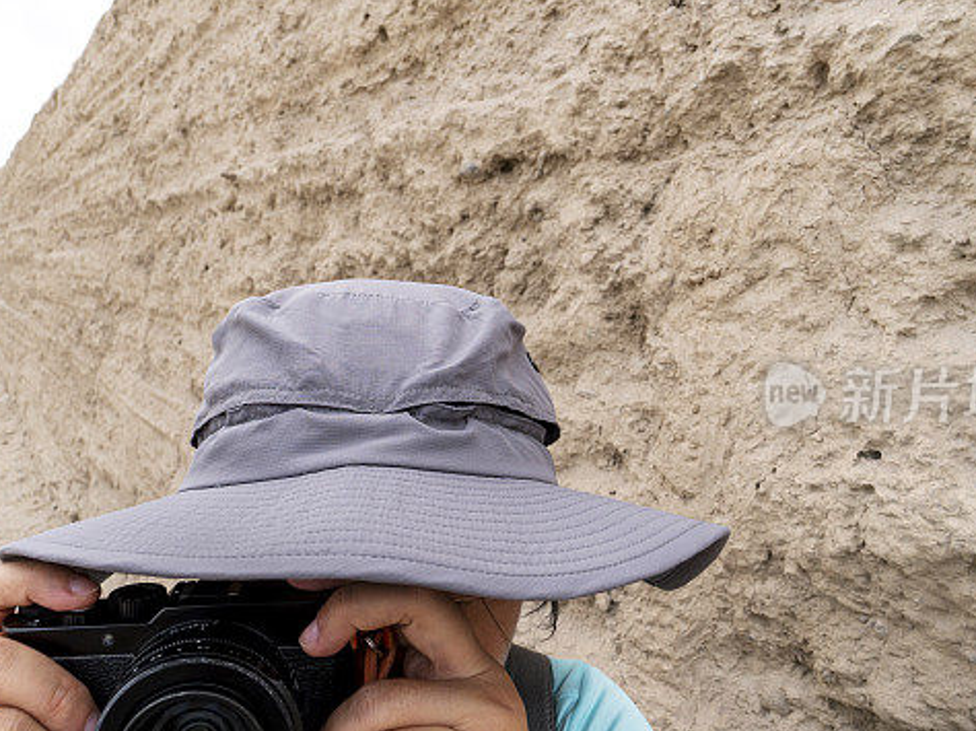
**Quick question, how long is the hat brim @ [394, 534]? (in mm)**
288

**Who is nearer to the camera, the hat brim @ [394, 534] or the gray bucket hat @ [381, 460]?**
hat brim

